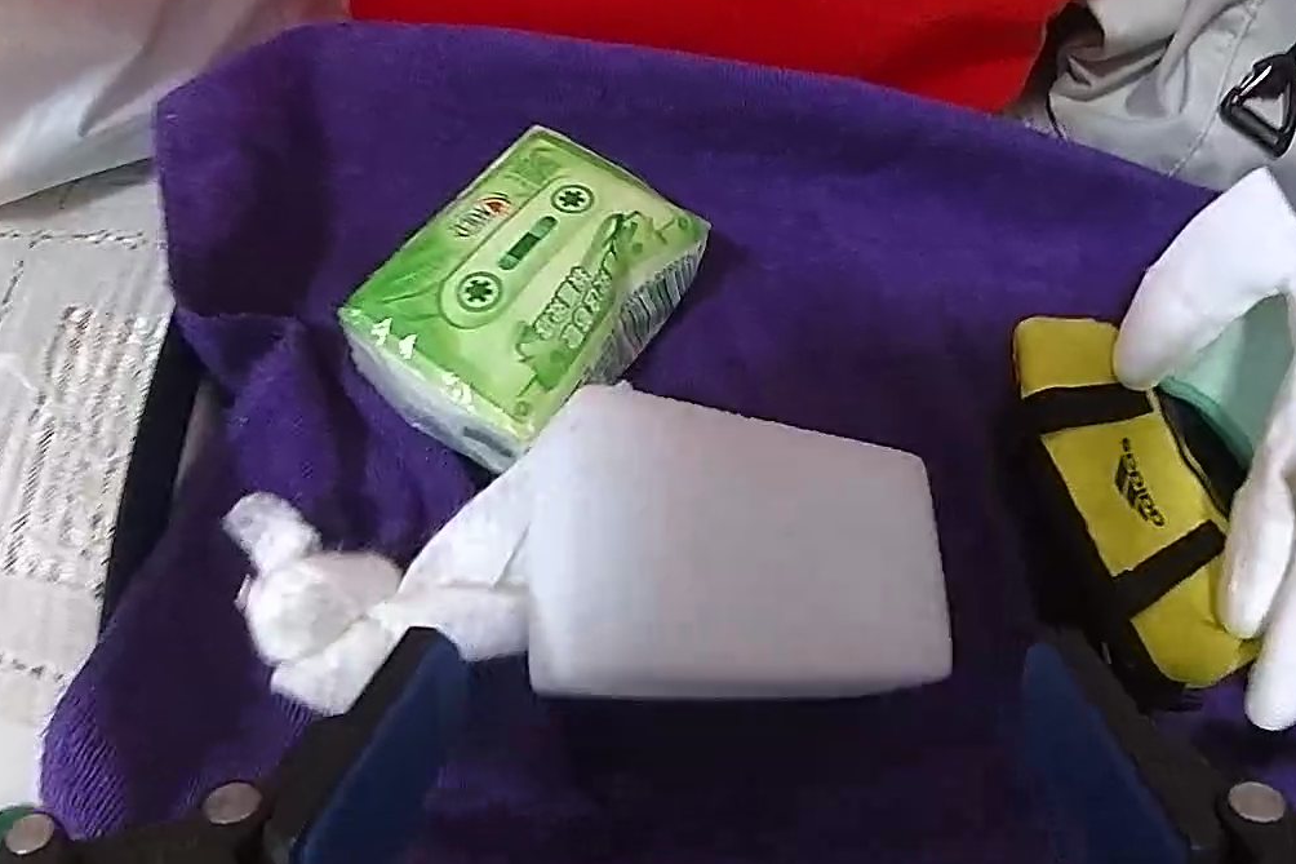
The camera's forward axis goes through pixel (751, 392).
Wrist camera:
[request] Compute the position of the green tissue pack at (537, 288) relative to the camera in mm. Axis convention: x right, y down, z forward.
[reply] (-43, -28, 159)
